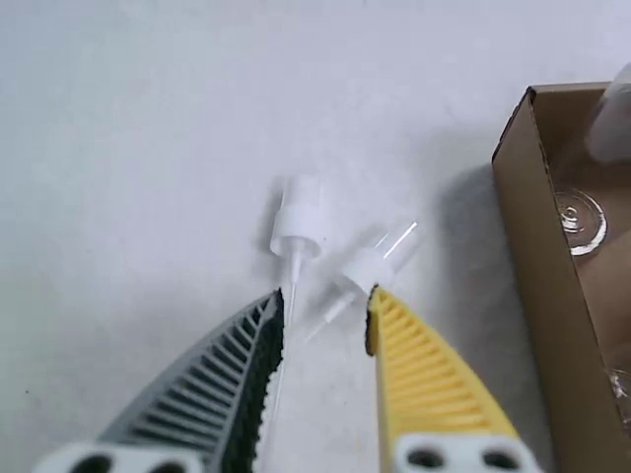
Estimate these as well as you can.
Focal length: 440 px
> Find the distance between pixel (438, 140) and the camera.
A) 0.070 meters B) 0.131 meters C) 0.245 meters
C) 0.245 meters
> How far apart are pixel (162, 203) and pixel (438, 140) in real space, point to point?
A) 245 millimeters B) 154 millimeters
B) 154 millimeters
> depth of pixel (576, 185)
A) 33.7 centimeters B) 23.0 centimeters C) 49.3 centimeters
B) 23.0 centimeters
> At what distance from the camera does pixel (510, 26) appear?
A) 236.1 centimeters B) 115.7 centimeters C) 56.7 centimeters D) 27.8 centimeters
D) 27.8 centimeters
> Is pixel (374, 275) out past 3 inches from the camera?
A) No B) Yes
B) Yes
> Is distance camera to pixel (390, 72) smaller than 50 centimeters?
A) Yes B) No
A) Yes
